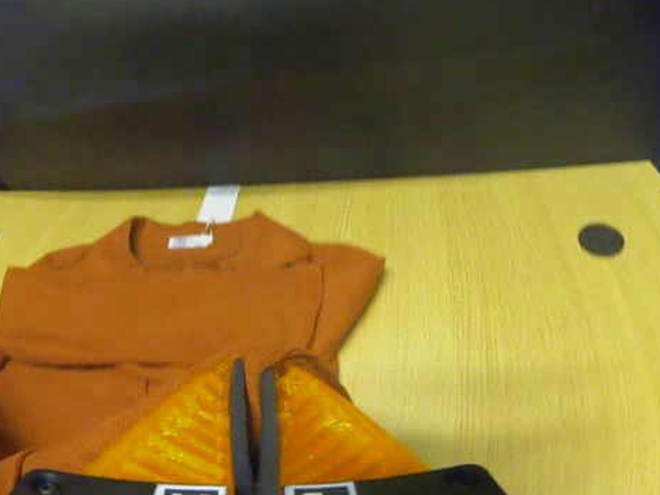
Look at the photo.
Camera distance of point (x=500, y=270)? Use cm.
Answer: 44.2 cm
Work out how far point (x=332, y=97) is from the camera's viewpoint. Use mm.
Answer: 455 mm
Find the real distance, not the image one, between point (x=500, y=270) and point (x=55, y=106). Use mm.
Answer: 572 mm
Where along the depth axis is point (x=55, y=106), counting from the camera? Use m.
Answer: 0.470 m
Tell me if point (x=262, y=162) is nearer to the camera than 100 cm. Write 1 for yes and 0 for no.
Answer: 1
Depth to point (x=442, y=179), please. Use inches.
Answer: 22.3 in
